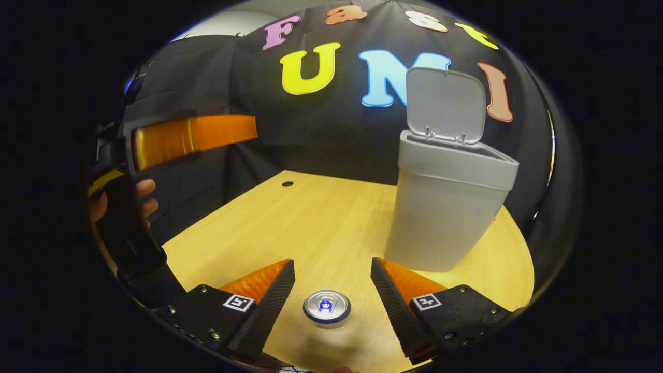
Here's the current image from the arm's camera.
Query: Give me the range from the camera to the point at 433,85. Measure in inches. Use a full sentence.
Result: The range from the camera to the point at 433,85 is 9.4 in.
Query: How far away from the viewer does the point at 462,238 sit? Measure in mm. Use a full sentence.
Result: The estimated depth of the point at 462,238 from the camera is 220 mm.
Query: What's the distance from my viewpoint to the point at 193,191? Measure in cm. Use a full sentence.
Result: Relative to the camera, the point at 193,191 sits at a depth of 79.9 cm.
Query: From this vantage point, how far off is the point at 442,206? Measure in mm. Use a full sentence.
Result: In camera coordinates, the point at 442,206 has a depth of 212 mm.
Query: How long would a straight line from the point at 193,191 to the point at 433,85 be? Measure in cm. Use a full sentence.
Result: Going straight from the point at 193,191 to the point at 433,85 covers 130.4 cm.
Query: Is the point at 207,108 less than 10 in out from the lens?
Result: no
